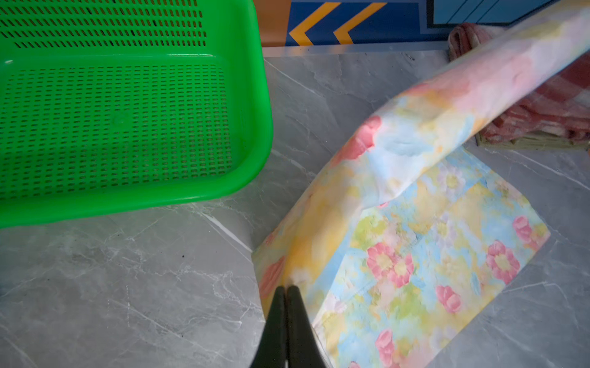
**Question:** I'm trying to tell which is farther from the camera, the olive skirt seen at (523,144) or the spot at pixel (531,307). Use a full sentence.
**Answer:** Out of the olive skirt seen at (523,144) and the spot at pixel (531,307), the one further from the camera is the olive skirt seen at (523,144).

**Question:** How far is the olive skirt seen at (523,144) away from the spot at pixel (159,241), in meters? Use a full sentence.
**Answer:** Taking depth into account, the olive skirt seen at (523,144) and the spot at pixel (159,241) are 0.595 m apart.

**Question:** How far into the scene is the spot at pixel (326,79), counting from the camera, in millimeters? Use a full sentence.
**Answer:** The distance from the camera to the spot at pixel (326,79) is 350 mm.

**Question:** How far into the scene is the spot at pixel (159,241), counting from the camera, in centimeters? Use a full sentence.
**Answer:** Measured from the camera, the spot at pixel (159,241) is 25.4 cm away.

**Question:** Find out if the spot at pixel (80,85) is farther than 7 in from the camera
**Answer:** yes

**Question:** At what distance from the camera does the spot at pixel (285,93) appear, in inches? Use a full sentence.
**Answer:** Looking through the camera, the spot at pixel (285,93) is about 13.1 in away.

